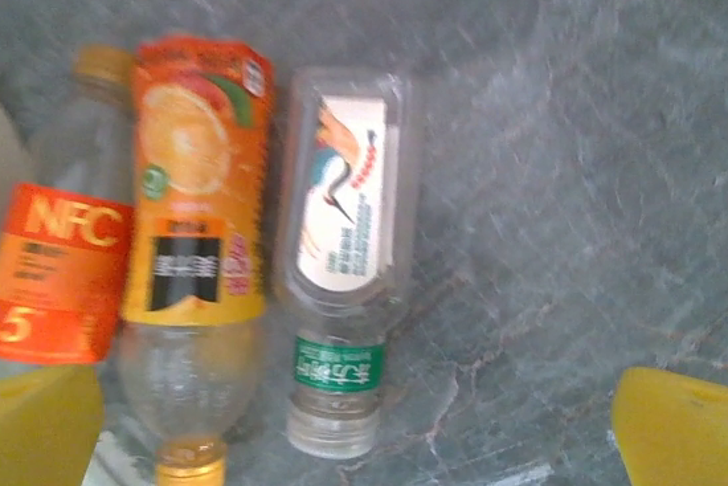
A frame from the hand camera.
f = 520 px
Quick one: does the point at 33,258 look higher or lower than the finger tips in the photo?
higher
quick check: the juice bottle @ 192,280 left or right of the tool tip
left
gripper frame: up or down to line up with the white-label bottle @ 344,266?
down
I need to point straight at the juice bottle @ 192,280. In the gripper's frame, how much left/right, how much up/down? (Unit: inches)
left by 2.7 inches, down by 2.1 inches
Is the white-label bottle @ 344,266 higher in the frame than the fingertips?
yes
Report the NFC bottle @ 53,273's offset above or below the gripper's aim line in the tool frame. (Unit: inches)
down by 2.2 inches
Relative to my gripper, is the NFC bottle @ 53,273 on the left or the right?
left
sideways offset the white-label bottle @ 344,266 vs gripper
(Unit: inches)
left by 0.2 inches
